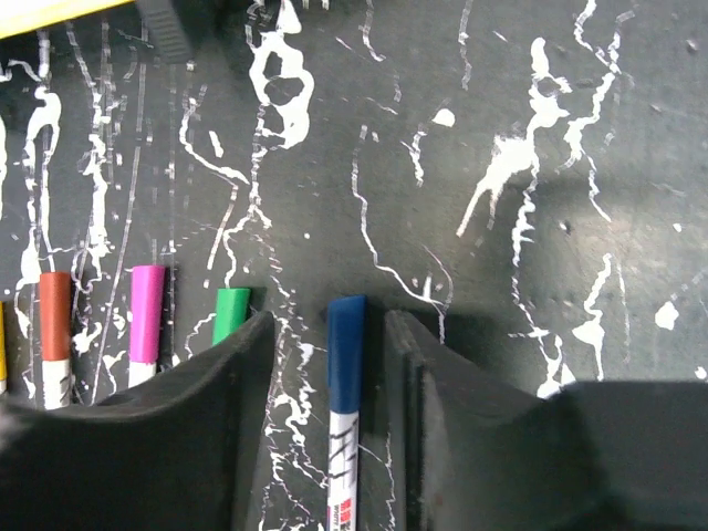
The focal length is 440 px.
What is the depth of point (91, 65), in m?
0.19
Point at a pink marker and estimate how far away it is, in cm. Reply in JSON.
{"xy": [148, 277], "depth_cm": 17.7}
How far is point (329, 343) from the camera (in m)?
0.15
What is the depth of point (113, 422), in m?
0.05
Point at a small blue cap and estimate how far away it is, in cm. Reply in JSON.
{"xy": [345, 312], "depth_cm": 14.8}
